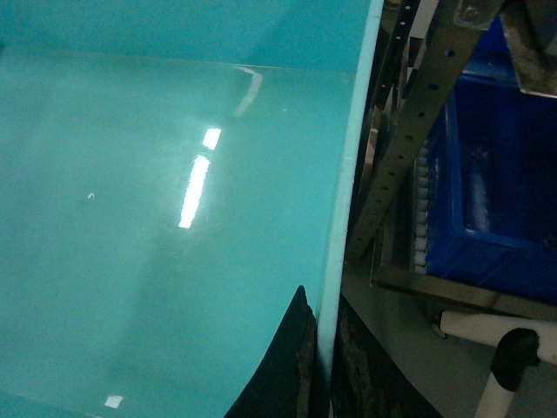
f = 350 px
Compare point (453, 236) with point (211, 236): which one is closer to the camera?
point (211, 236)
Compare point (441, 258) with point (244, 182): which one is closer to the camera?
point (244, 182)
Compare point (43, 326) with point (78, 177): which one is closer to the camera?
point (43, 326)
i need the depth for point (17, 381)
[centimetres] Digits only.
17.8
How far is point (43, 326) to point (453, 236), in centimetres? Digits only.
56.0
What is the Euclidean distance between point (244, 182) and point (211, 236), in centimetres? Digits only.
3.6
